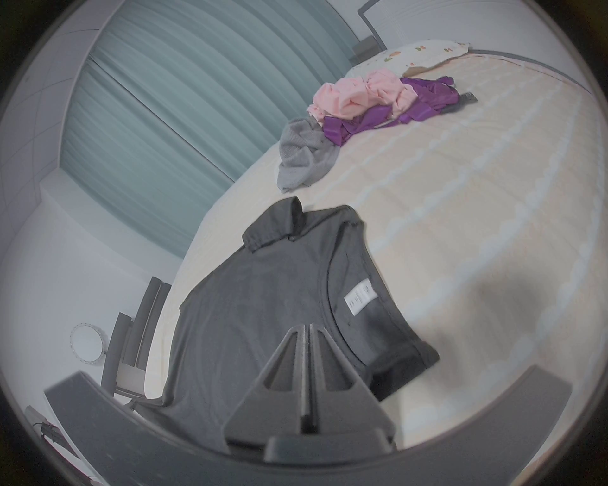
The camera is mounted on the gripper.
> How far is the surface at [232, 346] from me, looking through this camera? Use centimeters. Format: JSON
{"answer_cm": 21.7}
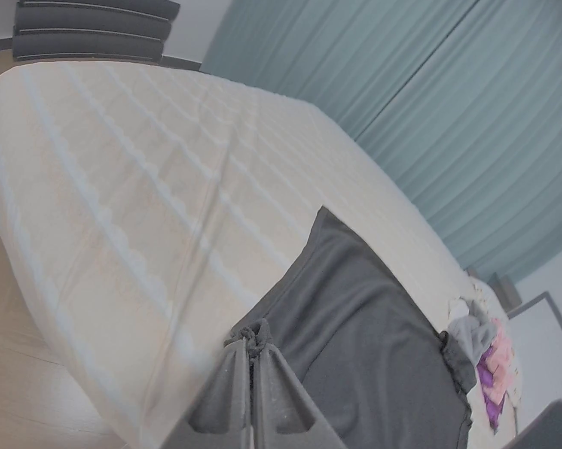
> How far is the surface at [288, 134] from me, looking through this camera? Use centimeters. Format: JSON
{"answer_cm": 59.3}
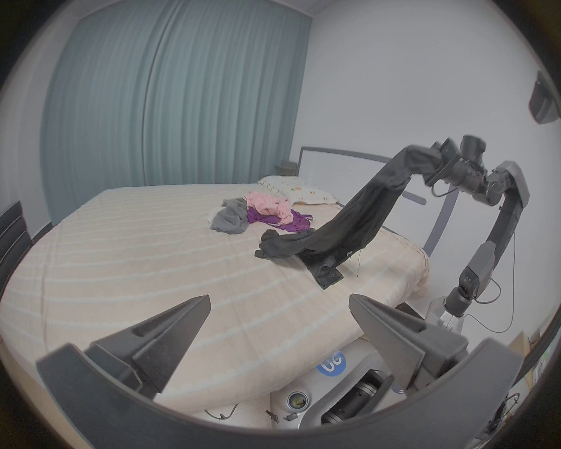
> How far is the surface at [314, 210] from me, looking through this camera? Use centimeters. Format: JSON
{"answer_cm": 101.2}
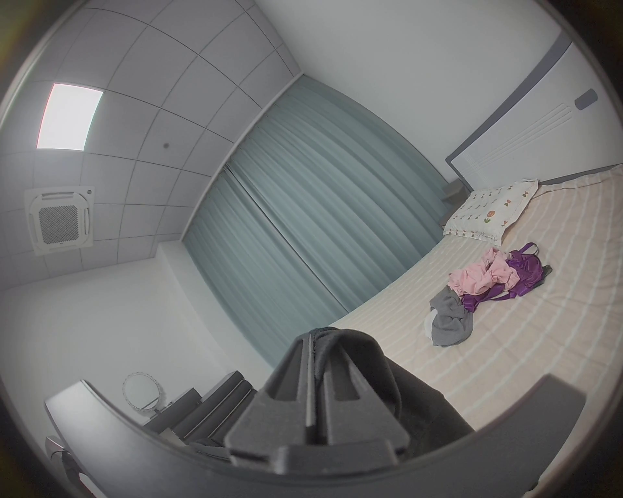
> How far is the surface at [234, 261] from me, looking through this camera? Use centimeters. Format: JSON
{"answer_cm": 223.9}
